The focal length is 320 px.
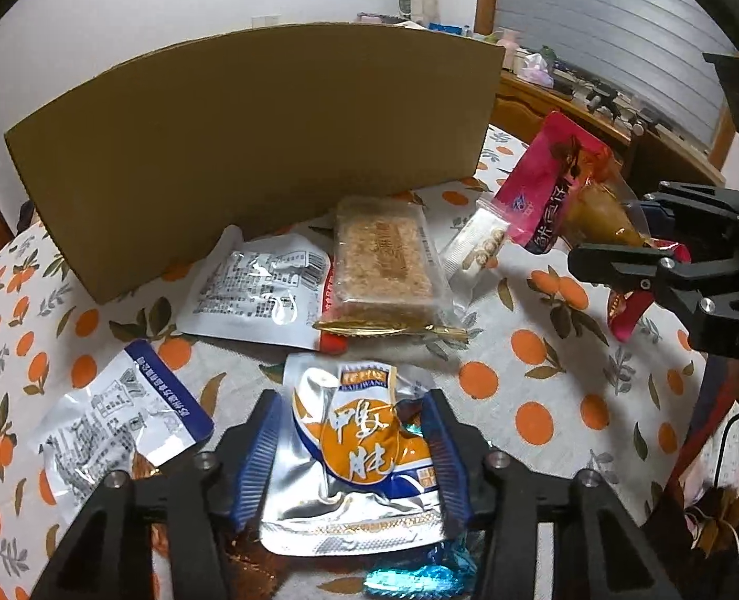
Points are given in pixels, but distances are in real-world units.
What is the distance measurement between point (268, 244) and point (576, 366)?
0.17 metres

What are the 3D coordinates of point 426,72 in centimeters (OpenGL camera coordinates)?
(3.5, 13.6, -15.5)

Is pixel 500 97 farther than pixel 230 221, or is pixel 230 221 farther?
pixel 500 97

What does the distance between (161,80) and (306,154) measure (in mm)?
90

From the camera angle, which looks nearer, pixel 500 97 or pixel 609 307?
pixel 609 307

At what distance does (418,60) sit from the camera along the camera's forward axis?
14.7cm

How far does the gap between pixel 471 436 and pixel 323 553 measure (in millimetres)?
55

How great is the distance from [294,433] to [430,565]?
67mm

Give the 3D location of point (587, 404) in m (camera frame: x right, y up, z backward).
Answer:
(0.110, -0.051, -0.129)

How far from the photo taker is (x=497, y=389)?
0.13 m

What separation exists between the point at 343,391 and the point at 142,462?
84 mm

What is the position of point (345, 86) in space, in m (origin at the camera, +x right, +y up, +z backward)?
(-0.011, 0.111, -0.141)

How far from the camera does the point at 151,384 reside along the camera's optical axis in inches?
4.52

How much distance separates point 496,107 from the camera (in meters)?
1.17

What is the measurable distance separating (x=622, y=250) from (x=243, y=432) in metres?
0.16

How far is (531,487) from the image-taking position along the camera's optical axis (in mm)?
62

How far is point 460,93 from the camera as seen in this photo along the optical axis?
0.591ft

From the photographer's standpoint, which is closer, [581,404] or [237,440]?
[237,440]

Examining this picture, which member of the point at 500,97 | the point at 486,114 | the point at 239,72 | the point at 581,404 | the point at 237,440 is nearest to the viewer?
the point at 237,440

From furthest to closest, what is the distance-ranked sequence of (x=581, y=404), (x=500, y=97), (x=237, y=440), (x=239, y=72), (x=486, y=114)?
1. (x=500, y=97)
2. (x=486, y=114)
3. (x=581, y=404)
4. (x=239, y=72)
5. (x=237, y=440)

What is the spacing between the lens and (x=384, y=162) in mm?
197

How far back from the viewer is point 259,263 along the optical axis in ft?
0.47

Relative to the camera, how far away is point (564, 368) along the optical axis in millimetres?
142
